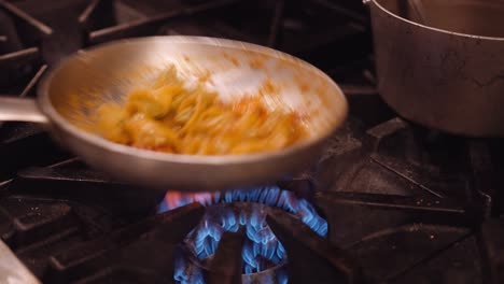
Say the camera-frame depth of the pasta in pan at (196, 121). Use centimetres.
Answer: 76.8
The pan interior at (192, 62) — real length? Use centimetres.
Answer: 25.4
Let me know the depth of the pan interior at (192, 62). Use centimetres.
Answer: 83.6
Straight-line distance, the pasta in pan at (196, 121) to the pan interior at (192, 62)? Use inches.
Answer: 3.5
